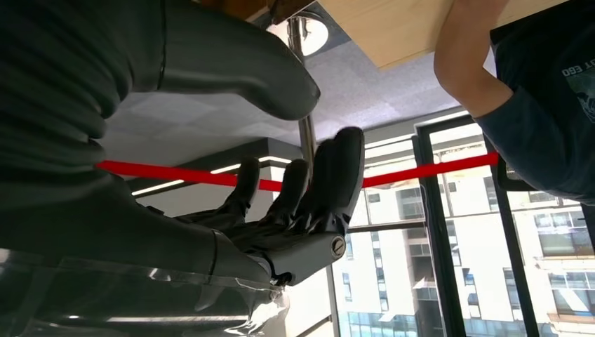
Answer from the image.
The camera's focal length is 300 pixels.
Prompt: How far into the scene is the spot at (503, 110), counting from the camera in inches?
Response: 19.0 inches

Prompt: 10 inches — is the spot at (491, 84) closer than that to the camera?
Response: nope

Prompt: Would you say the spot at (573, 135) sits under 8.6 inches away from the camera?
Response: nope

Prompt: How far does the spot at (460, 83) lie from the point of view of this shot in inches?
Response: 18.6 inches

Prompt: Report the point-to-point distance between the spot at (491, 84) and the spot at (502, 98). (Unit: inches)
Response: 1.2 inches

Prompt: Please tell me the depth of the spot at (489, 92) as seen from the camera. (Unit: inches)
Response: 18.6 inches

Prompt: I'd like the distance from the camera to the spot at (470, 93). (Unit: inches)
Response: 18.8 inches

